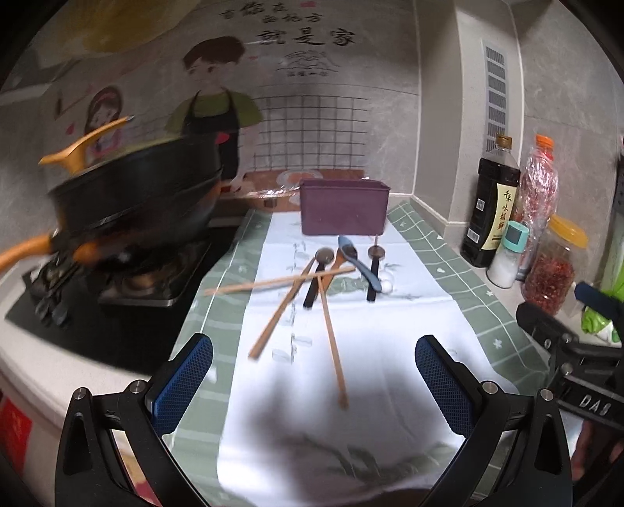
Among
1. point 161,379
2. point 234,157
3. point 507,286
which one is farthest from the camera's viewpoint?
point 234,157

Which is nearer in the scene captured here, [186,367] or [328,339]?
[186,367]

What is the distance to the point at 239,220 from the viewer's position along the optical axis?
1.919ft

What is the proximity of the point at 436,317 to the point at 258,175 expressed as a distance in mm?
512

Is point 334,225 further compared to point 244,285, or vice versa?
point 334,225

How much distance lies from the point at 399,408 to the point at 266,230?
436mm

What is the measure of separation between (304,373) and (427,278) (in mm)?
261

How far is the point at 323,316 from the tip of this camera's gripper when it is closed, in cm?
17.0

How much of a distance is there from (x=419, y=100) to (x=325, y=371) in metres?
0.64

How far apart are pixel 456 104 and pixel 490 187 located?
18.5cm

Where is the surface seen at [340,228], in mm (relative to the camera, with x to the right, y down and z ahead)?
(58, -72, 496)

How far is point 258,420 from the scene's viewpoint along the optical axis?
7.08 inches

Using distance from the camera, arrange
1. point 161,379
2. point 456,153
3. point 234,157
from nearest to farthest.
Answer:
point 161,379, point 456,153, point 234,157

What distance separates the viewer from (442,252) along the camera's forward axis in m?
0.43

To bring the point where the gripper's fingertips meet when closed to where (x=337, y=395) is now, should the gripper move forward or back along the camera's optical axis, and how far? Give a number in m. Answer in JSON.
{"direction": "forward", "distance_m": 0.075}

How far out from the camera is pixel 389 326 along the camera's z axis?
0.28 meters

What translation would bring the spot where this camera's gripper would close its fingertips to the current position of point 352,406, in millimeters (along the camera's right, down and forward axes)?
(37, 99, 63)

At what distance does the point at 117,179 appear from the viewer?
0.18 meters

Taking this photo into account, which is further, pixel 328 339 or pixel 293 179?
pixel 293 179

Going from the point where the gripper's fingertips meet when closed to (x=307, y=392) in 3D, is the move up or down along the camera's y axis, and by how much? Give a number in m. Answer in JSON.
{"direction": "down", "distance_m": 0.090}

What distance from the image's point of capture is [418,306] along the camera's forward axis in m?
0.30

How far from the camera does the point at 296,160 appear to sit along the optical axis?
0.56m

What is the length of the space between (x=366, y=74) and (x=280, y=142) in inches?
11.07

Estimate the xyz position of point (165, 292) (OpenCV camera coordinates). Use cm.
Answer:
(-23.2, 4.6, 32.8)

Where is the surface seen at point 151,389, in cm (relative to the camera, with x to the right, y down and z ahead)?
(-5.6, 4.3, 6.0)

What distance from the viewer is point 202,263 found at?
0.41m

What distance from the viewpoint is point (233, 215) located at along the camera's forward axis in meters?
0.61
